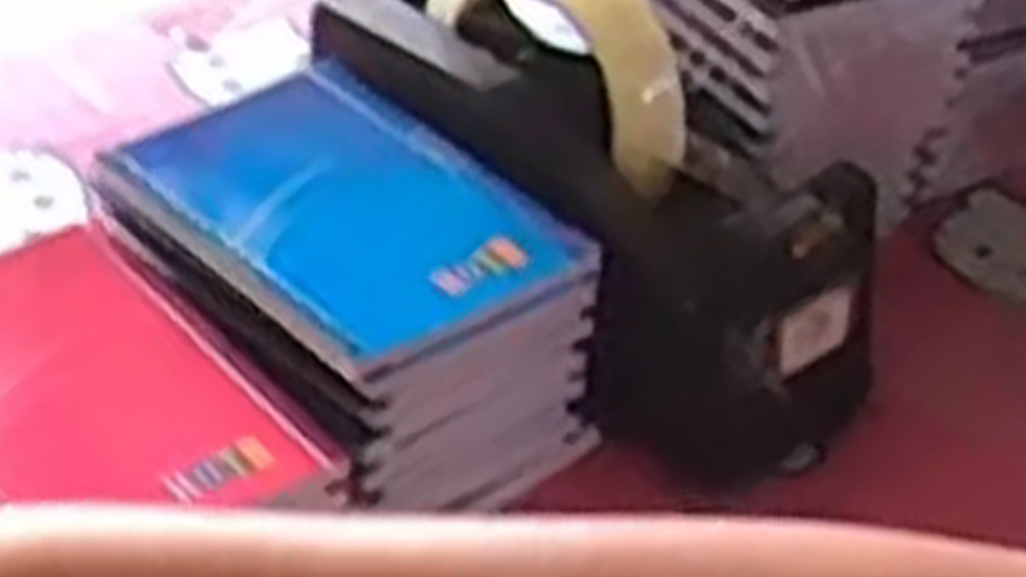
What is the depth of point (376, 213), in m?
0.593
